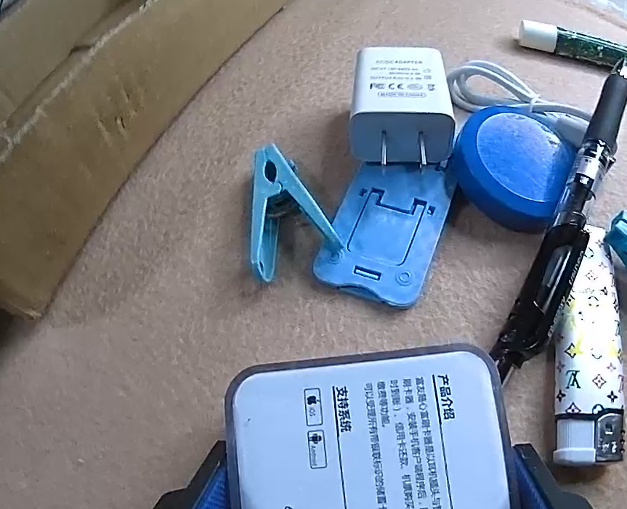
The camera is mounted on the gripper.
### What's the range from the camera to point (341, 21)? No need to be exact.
23 centimetres

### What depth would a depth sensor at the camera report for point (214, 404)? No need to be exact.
13 centimetres

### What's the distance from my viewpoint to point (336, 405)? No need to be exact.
10 centimetres

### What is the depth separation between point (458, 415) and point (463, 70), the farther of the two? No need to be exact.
8 centimetres

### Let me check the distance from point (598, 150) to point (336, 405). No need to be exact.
12 centimetres

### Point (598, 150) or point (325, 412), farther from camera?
point (598, 150)

